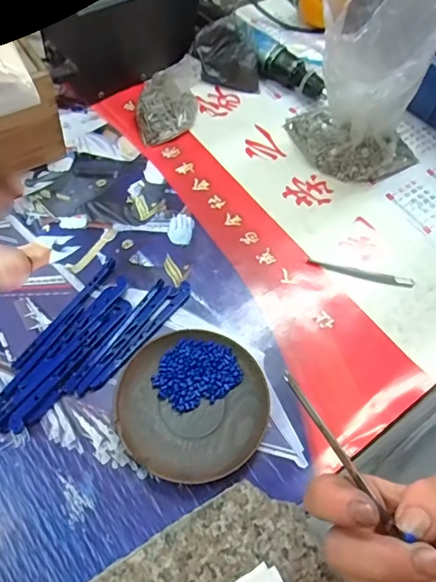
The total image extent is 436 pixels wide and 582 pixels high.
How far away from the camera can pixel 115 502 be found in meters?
0.33

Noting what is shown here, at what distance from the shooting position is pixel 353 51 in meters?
0.42

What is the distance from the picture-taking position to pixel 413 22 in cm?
38.8

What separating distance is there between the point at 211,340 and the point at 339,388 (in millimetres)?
114

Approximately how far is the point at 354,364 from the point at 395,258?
12.9 cm

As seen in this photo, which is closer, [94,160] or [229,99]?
[94,160]

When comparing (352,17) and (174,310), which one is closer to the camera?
(174,310)

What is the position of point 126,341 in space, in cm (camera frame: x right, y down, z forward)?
(-7.6, 4.2, 38.6)

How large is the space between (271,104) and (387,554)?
1.641ft

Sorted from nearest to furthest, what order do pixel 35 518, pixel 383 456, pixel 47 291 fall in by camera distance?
pixel 35 518 < pixel 383 456 < pixel 47 291

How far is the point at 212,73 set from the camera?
56.1 cm

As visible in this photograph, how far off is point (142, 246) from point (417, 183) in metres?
0.32

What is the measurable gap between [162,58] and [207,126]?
0.11 metres

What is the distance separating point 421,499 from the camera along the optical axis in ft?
0.73

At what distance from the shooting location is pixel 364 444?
360 mm

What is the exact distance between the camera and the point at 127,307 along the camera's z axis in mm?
403

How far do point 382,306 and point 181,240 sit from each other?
200 millimetres

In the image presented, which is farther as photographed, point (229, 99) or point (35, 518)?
point (229, 99)

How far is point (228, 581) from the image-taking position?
290 millimetres

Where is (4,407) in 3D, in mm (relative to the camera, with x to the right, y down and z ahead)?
(-159, 87, 346)

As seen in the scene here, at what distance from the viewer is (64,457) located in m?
0.34

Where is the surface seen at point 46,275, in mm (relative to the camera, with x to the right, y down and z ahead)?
(-153, -14, 416)

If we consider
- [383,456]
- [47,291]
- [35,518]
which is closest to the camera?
[35,518]
